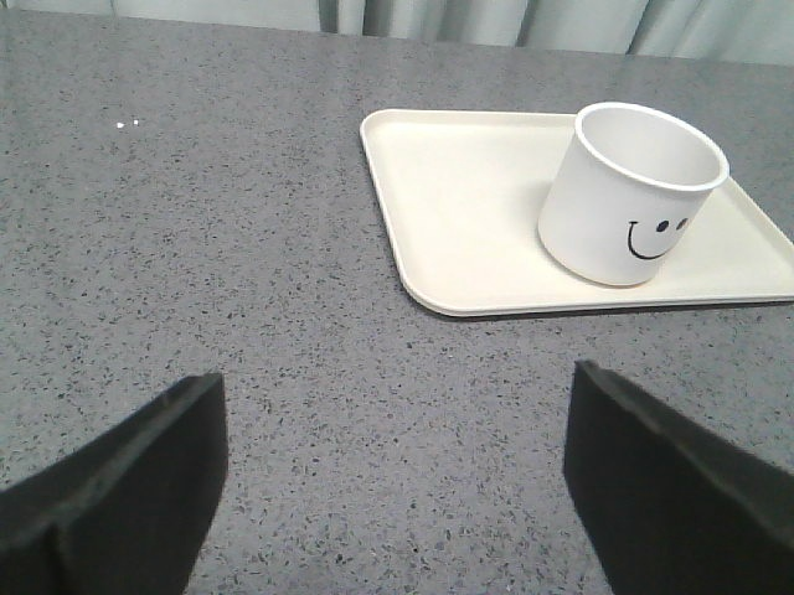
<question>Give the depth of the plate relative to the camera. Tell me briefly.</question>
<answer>Depth: 464 mm.</answer>
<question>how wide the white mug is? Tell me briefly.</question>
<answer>The white mug: about 82 mm.</answer>
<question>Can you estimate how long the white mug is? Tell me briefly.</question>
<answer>About 115 mm.</answer>
